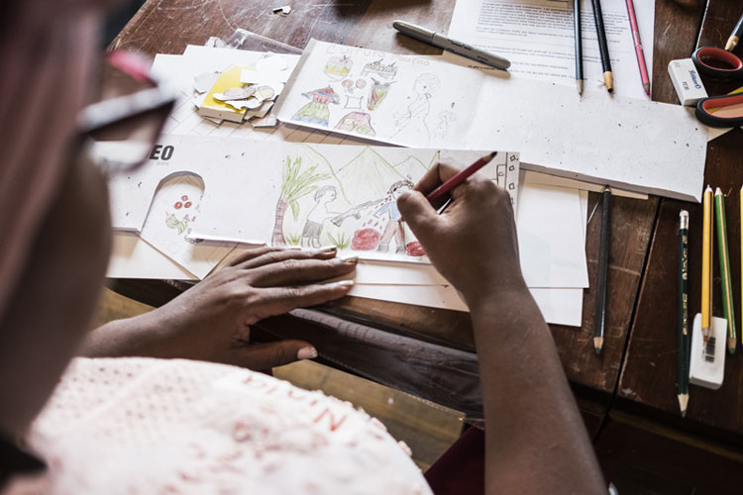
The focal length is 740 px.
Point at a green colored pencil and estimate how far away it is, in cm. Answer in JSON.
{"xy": [684, 313], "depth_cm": 56.1}
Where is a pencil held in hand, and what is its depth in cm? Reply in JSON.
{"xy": [461, 176], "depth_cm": 59.6}
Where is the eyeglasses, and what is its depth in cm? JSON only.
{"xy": [124, 115], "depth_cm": 39.3}
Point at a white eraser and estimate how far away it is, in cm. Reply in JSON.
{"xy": [708, 354], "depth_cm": 54.5}
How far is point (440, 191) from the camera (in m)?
0.60
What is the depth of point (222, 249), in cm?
63.7
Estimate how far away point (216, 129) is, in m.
0.71
